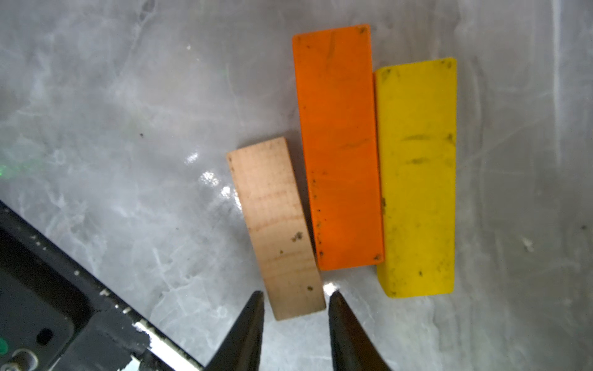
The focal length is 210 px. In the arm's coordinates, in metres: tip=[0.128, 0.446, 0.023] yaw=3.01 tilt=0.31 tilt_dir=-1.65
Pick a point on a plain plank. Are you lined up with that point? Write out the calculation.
Plain plank: at (275, 224)
Going straight down, the gripper lands at: (296, 303)
Gap right in the image ≈ -0.010 m
Gap up in the image ≈ 0.035 m
Image right, in the arm's axes = (cos(yaw), sin(yaw)) = (cos(3.01), sin(3.01)) = (-0.991, 0.131)
Image up, in the arm's axes = (-sin(yaw), cos(yaw)) = (-0.131, -0.991)
Move = gap right × image right + gap up × image up = -0.010 × (-0.991, 0.131) + 0.035 × (-0.131, -0.991) = (0.005, -0.036) m
New position = tip + move = (0.128, 0.446) + (0.005, -0.036) = (0.133, 0.410) m
Length of the move = √(0.005² + (-0.036)²) = 0.036 m
Lined up (within 0.02 m)? 0.036 ≥ 0.02, so no
